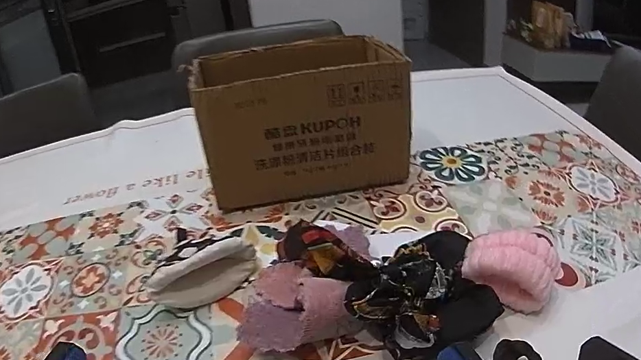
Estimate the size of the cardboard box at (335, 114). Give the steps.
Real size ~ 22.9 cm
Edges: (200, 136), (410, 102)
Size in the image = sqrt((410 - 200)**2 + (136 - 102)**2) = 213 px
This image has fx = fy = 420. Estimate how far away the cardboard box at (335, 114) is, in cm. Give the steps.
Depth = focal length * real size / size in the image = 420 * 22.9 / 213 = 45.2 cm
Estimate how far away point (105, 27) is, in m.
3.11
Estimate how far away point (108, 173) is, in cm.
63.5
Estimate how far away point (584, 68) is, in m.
1.99
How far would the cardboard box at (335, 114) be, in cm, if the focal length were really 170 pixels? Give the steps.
Depth = focal length * real size / size in the image = 170 * 22.9 / 213 = 18.3 cm
